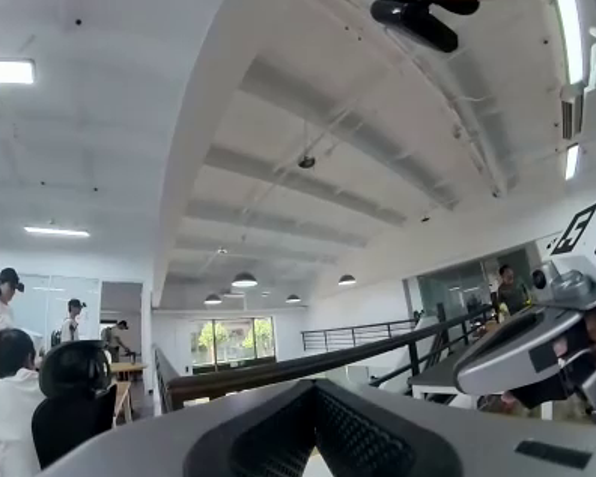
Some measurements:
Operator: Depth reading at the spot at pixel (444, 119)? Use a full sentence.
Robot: The distance from the camera to the spot at pixel (444, 119) is 2.77 metres.
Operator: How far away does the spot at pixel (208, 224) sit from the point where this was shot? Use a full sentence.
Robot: In camera coordinates, the spot at pixel (208, 224) has a depth of 4.90 metres.
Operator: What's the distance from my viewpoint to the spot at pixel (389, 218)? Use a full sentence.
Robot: The camera's distance to the spot at pixel (389, 218) comes out to 5.67 metres.
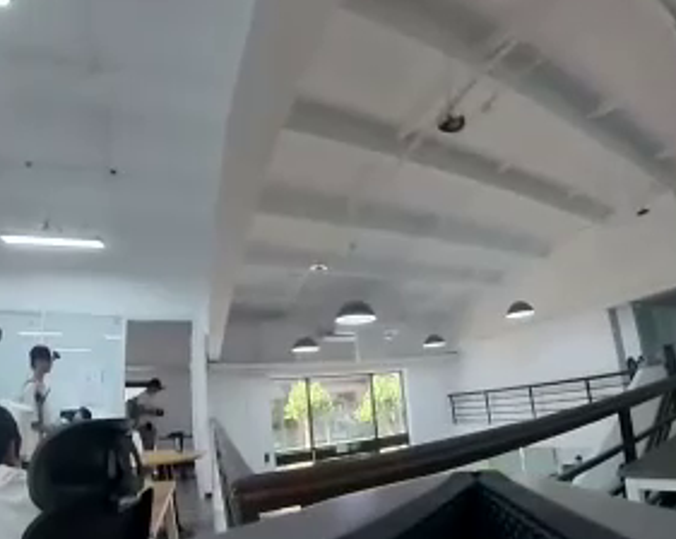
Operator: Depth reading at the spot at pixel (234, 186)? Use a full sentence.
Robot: The distance from the camera to the spot at pixel (234, 186) is 1.79 metres.
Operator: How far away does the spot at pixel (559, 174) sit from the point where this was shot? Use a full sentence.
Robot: In camera coordinates, the spot at pixel (559, 174) has a depth of 4.15 metres.
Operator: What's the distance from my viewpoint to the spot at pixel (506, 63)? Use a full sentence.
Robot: The camera's distance to the spot at pixel (506, 63) comes out to 2.59 metres.
